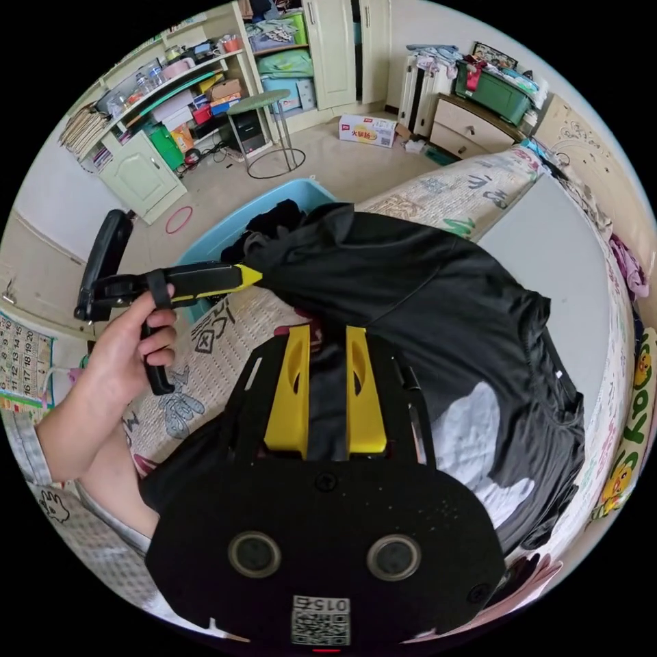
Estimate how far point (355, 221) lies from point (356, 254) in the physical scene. Straight-line distance, point (356, 254) to point (355, 221): 5.8 cm.
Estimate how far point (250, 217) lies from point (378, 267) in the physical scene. Straight-line distance, point (378, 267) to point (250, 217): 56.4 cm.
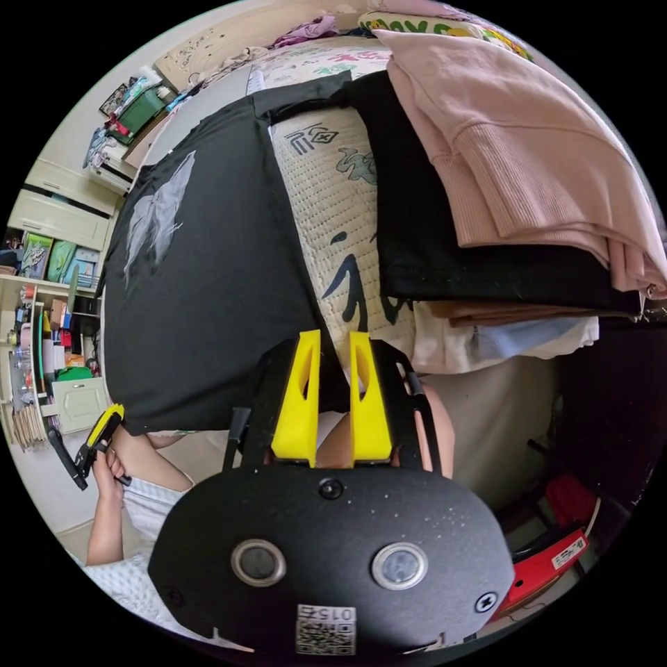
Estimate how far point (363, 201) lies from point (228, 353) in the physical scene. Straight-line distance, point (228, 353) to point (363, 201): 20.4 cm.
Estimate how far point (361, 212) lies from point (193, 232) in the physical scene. Straight-line distance, point (193, 232) to point (361, 212): 21.3 cm.
